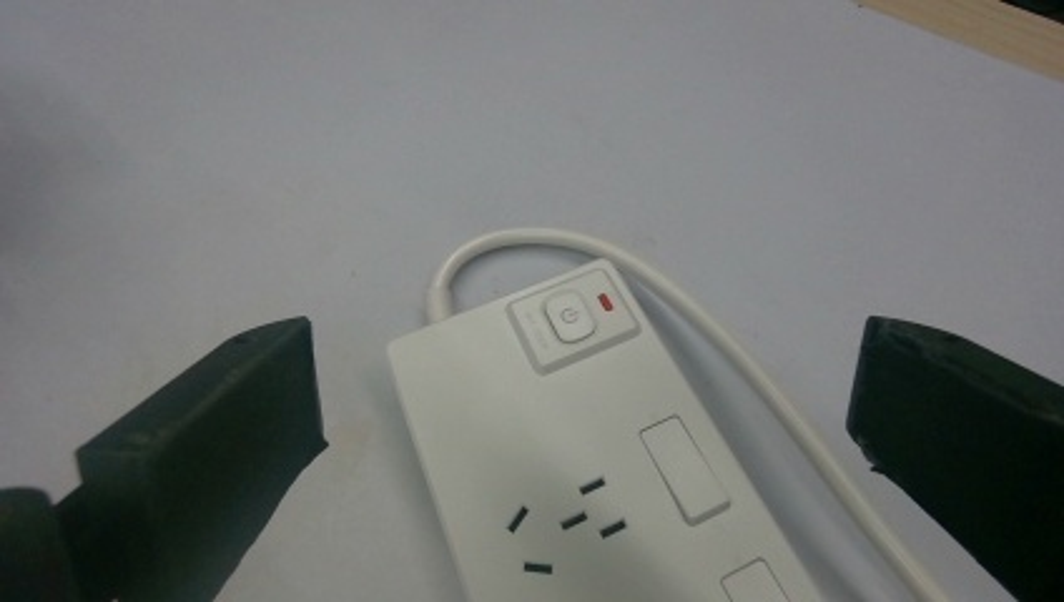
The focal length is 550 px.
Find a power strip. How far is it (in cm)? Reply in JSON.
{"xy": [601, 505], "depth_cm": 15.4}
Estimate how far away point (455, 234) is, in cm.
23.5
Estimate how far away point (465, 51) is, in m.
0.298
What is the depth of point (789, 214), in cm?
23.6
